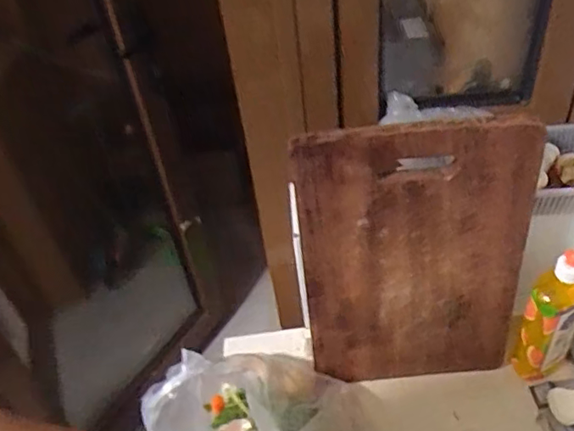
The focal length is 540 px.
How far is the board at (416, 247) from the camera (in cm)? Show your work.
Opposite edges: (413, 122), (413, 376)
Physical size ≈ 29.5 cm
Size in the image = 376 − 122 = 254 px
Distance = focal length × physical size ÷ size in the image = 540 × 29.5 ÷ 254 = 62.7 cm
